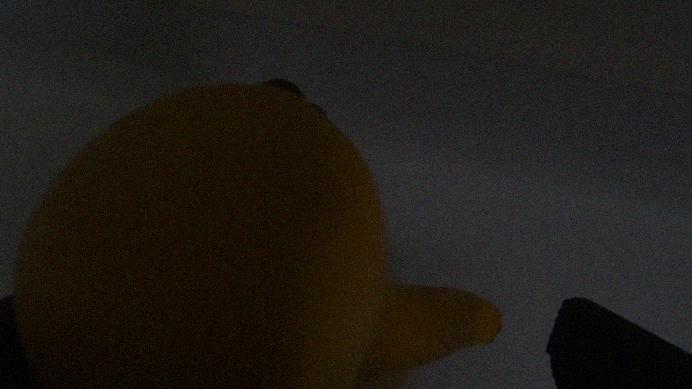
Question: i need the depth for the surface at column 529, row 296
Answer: 20.2cm

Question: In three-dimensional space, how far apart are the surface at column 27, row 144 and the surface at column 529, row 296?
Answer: 22.8cm

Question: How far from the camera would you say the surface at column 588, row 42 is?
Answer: 23.5cm

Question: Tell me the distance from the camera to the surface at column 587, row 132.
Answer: 24.0cm

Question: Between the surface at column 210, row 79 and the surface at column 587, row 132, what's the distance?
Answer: 17.8cm

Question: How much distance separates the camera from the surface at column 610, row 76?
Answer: 25.1cm

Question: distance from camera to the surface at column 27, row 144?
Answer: 21.9cm

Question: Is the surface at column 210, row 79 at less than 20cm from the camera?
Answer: no

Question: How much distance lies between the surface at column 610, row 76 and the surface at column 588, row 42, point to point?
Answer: 2.6cm

